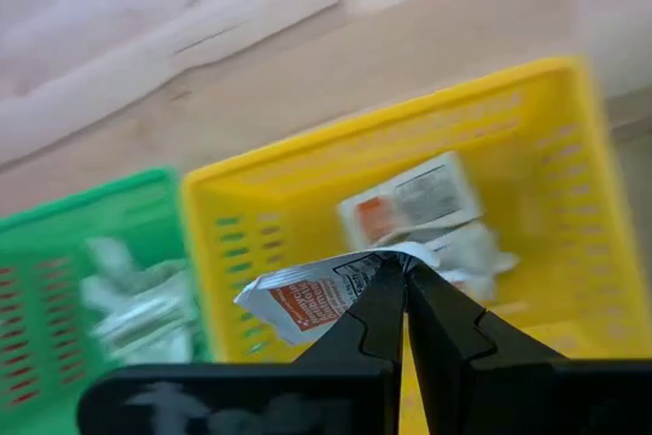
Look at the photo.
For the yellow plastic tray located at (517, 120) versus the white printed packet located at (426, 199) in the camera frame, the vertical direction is up.
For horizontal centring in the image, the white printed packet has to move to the left.
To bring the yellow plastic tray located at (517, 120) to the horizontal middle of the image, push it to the left.
